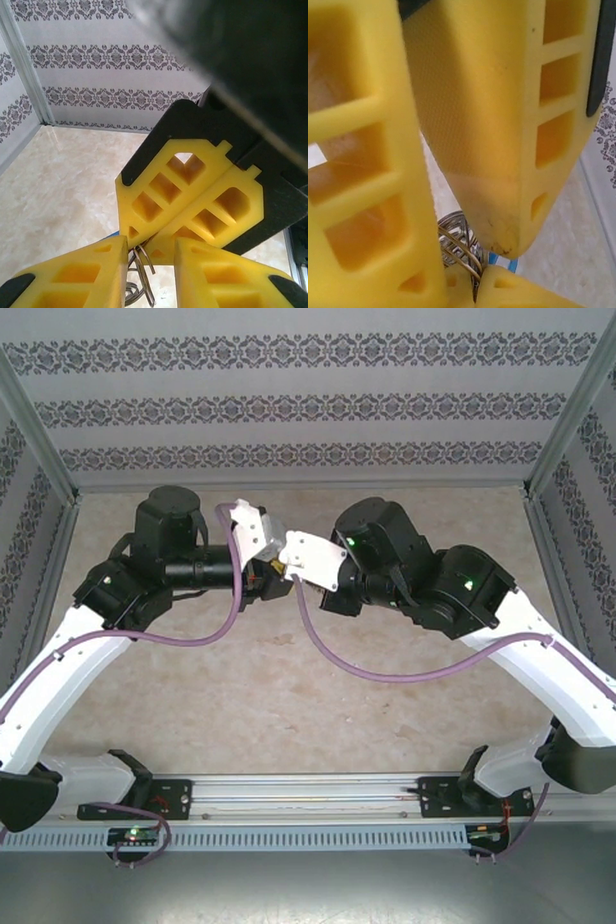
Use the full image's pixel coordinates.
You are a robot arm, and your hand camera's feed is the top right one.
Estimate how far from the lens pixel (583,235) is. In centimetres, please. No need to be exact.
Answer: It's 63 centimetres away.
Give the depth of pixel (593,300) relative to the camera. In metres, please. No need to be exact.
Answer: Roughly 0.59 metres from the viewpoint.
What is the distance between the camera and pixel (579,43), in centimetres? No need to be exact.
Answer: Somewhere near 6 centimetres.
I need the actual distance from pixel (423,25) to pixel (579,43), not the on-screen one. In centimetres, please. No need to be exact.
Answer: About 3 centimetres apart.
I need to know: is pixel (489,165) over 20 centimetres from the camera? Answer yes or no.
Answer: No.
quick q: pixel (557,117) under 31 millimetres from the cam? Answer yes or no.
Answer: No.
